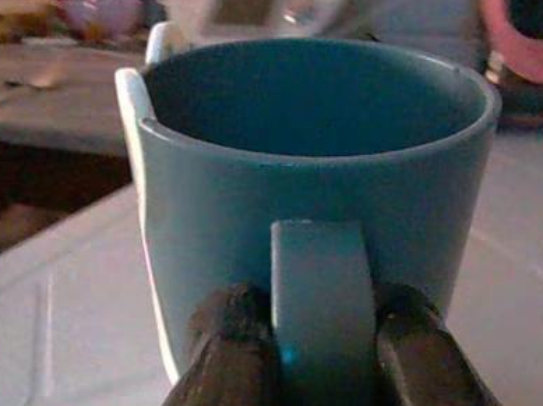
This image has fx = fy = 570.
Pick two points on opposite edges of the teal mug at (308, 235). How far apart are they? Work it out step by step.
True size ≈ 6.9 cm
Edge pixels: (143, 235), (466, 235)
Size in the image = 466 − 143 = 323 px
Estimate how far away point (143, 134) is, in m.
0.10
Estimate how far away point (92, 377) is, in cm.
17.7
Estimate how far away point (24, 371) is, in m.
0.18
